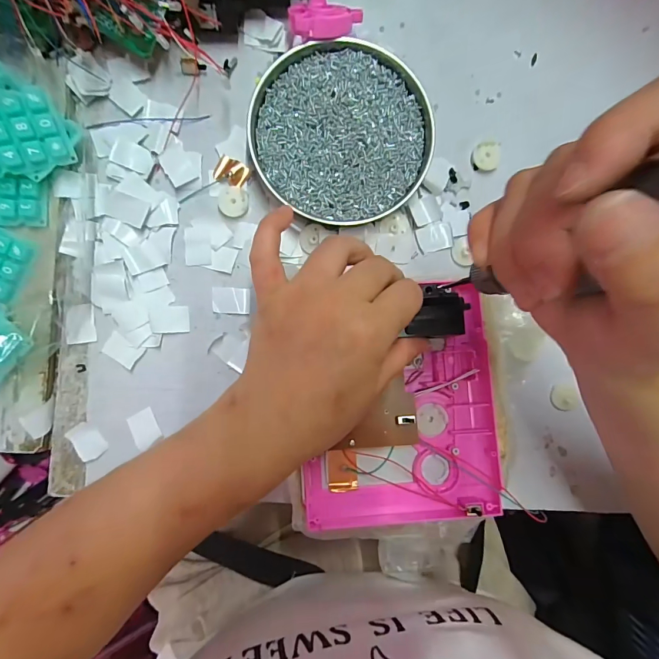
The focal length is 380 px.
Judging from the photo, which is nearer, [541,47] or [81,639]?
[81,639]

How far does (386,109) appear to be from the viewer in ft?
0.942

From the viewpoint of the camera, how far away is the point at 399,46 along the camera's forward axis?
310mm

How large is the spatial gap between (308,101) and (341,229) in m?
0.100

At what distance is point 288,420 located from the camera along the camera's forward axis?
189 millimetres

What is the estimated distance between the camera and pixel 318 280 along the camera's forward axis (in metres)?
0.204

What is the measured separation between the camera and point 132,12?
256 mm

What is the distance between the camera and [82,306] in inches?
11.24

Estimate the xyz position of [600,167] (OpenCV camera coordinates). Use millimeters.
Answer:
(75, -45, 104)

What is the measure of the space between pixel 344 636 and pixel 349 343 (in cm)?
15.7

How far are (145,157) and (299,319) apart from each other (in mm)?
201

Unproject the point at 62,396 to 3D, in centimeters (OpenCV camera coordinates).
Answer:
(-20.4, 5.2, 28.8)

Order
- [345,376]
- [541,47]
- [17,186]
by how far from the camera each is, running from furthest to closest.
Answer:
1. [541,47]
2. [17,186]
3. [345,376]

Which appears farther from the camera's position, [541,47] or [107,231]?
[541,47]

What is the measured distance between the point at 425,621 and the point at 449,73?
0.392 m

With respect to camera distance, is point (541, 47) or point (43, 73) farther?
point (541, 47)

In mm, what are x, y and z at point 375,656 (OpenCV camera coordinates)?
(22, 161, 185)

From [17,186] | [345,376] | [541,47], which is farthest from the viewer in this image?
[541,47]

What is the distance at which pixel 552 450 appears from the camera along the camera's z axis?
31.5 cm

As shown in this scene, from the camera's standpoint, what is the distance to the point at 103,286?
283mm

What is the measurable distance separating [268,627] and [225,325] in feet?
0.652

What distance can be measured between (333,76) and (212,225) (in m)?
0.144

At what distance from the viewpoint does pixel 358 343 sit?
18.5 centimetres
